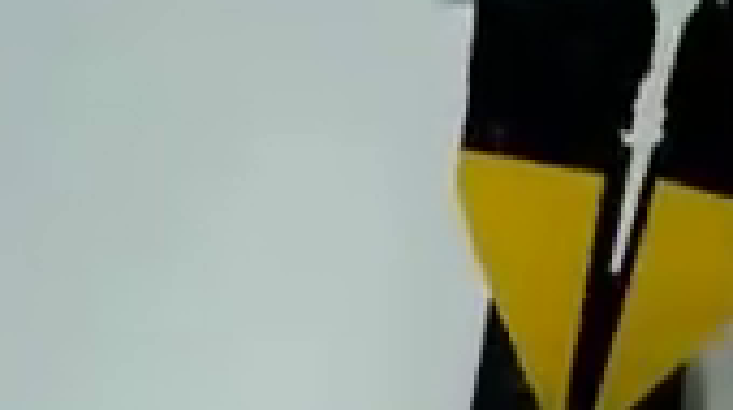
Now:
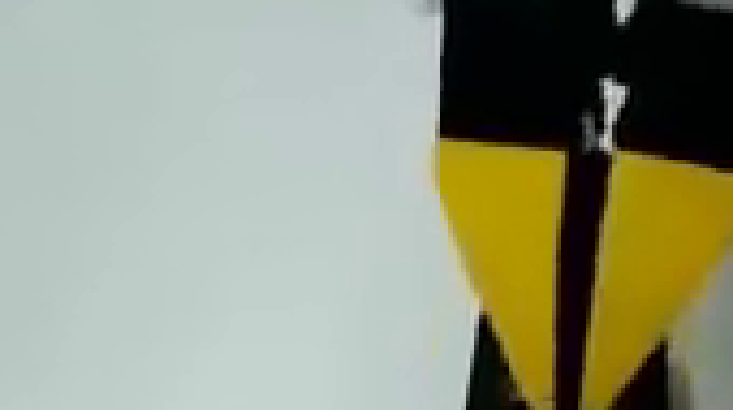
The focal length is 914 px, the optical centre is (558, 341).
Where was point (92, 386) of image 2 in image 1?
[106, 360]
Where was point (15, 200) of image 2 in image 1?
[32, 166]
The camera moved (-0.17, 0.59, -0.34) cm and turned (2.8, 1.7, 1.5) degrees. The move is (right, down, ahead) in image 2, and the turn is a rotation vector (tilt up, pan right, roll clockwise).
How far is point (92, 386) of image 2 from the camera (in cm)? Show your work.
Match in image 1: (106, 360)
Lens distortion: too large to triangulate
Depth by eye ≈ 18.5 cm
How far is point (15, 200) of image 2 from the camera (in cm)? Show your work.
Match in image 1: (32, 166)
Lens distortion: too large to triangulate
Depth by eye ≈ 23.4 cm
